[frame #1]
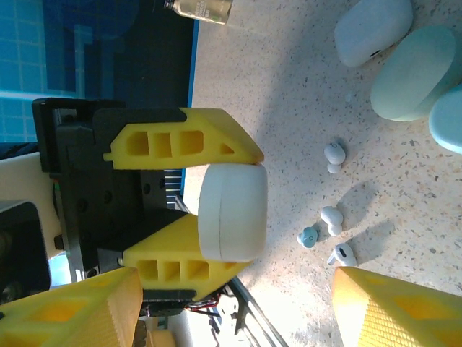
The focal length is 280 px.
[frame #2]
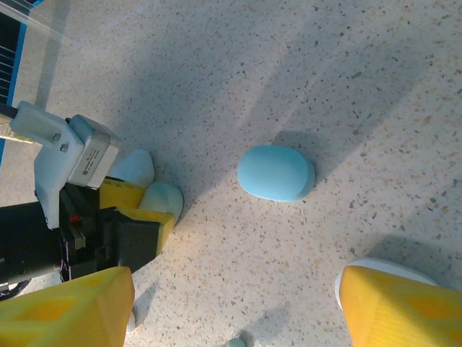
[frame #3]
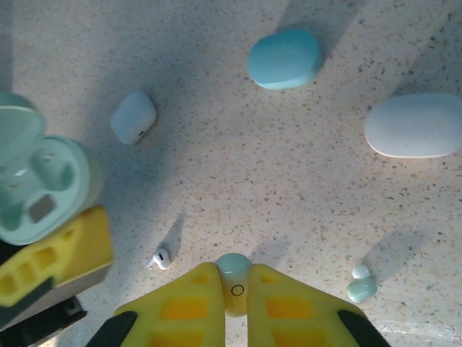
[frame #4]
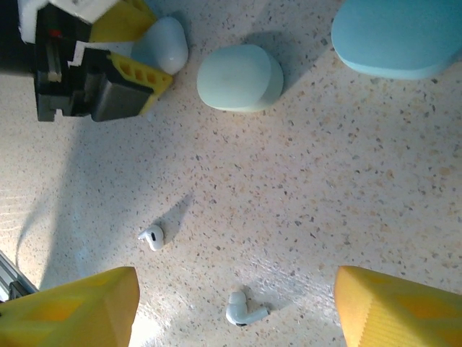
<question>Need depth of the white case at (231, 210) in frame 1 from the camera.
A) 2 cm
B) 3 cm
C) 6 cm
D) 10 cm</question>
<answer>D</answer>
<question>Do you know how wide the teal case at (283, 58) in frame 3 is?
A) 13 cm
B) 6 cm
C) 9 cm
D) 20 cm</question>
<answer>B</answer>
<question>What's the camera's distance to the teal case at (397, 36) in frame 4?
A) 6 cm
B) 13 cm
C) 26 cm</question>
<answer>B</answer>
